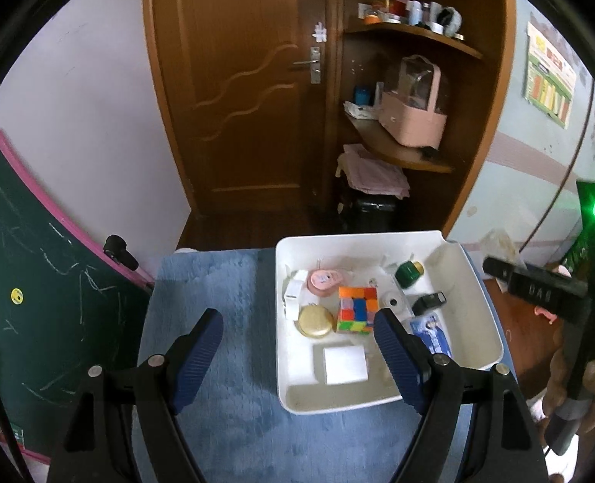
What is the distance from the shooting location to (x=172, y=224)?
3.800 ft

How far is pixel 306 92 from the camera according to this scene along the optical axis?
0.94m

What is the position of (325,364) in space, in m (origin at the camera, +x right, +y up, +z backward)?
(0.036, -0.157, -0.273)

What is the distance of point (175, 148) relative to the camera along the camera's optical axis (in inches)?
42.29

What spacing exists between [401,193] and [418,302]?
71.3 cm

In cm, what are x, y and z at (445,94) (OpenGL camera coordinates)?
(46.7, 47.1, -53.0)

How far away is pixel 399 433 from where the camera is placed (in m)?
0.21

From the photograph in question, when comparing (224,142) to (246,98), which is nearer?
(246,98)

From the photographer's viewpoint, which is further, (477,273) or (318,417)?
(477,273)

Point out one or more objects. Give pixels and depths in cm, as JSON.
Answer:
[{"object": "colour cube", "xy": [355, 310], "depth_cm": 29.4}, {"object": "gold round tin", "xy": [315, 321], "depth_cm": 32.3}, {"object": "green bottle", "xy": [408, 273], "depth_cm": 35.0}, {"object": "blue card", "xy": [433, 335], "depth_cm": 27.9}, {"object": "blue-covered counter", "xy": [219, 300], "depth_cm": 36.1}]

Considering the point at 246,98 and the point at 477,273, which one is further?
the point at 246,98

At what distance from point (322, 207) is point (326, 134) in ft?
1.53

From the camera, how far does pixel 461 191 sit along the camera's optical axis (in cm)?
60.2

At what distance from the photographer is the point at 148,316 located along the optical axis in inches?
13.12

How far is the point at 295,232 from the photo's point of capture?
1352 millimetres

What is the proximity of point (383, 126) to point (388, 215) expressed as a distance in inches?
15.39

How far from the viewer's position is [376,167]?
953 mm

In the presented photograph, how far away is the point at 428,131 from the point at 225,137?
935mm
